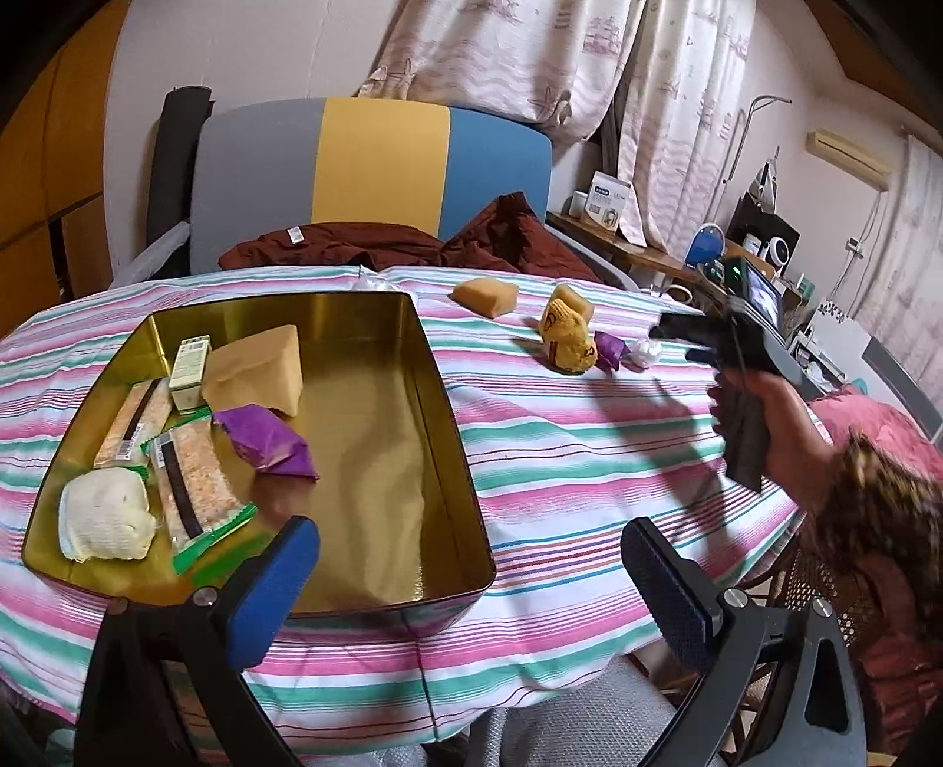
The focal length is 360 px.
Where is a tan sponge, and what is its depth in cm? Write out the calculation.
Location: (485, 294)
Endpoints: (453, 287), (516, 305)
Apparent span = √((516 - 453)² + (305 - 287)²) = 66 px
True span ≈ 8.5 cm
Distance = focal length × true span / apparent span = 360 × 8.5 / 66 = 46.4 cm
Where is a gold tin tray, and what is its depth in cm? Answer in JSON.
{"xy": [449, 428], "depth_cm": 21.2}
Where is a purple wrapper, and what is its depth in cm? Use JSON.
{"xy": [265, 443], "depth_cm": 17.9}
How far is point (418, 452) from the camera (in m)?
0.258
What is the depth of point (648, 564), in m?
0.088
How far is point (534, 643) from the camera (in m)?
0.174
